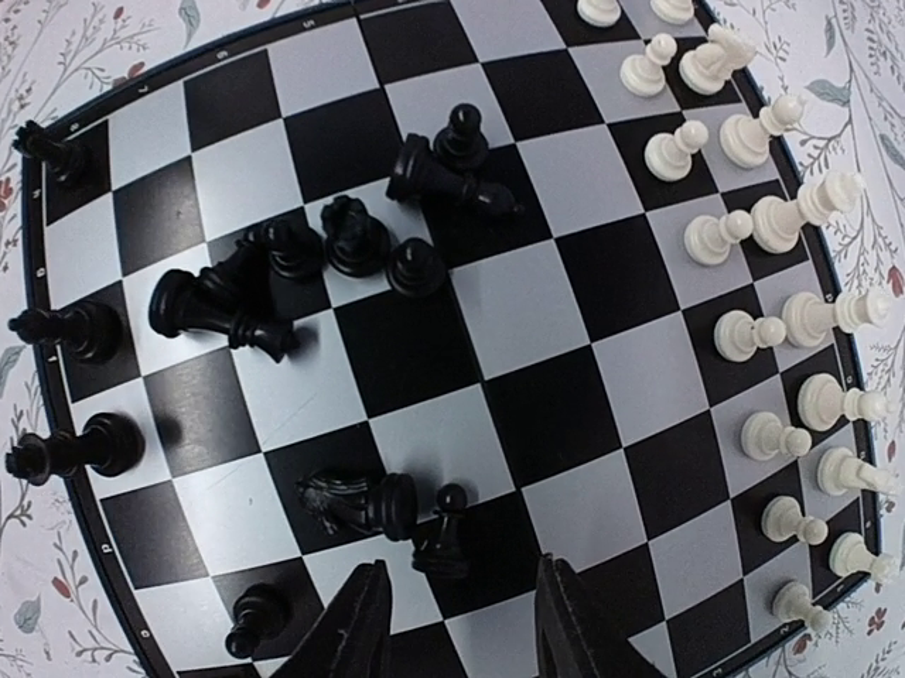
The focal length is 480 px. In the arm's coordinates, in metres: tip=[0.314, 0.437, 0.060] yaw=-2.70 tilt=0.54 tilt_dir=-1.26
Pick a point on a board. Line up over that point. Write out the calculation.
Board: at (560, 384)
Going straight down, the gripper lands at: (452, 542)
Error right in the image ≈ 0.031 m
Error up in the image ≈ 0.042 m
Image right, in the arm's axes = (cos(yaw), sin(yaw)) = (cos(-2.70), sin(-2.70)) = (-0.904, -0.427)
Image up, in the arm's axes = (-sin(yaw), cos(yaw)) = (0.427, -0.904)
Move = error right · image right + error up · image up = 0.031 · (-0.904, -0.427) + 0.042 · (0.427, -0.904) = (-0.010, -0.051) m
Target = tip + move = (0.314, 0.437) + (-0.010, -0.051) = (0.304, 0.386) m
Length of the move = √((-0.010)² + (-0.051)²) = 0.052 m
Lined up to begin with (within 0.02 m)? 0.052 ≥ 0.02, so no
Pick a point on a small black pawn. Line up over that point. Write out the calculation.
Small black pawn: at (262, 613)
Going straight down, the gripper lands at: (452, 542)
Error right in the image ≈ -0.054 m
Error up in the image ≈ -0.024 m
Image right, in the arm's axes = (cos(yaw), sin(yaw)) = (cos(-2.70), sin(-2.70)) = (-0.904, -0.427)
Image up, in the arm's axes = (-sin(yaw), cos(yaw)) = (0.427, -0.904)
Move = error right · image right + error up · image up = -0.054 · (-0.904, -0.427) + (-0.024) · (0.427, -0.904) = (0.039, 0.045) m
Target = tip + move = (0.314, 0.437) + (0.039, 0.045) = (0.353, 0.482) m
Length of the move = √(0.039² + 0.045²) = 0.060 m
Lined up to begin with (within 0.02 m)? 0.060 ≥ 0.02, so no
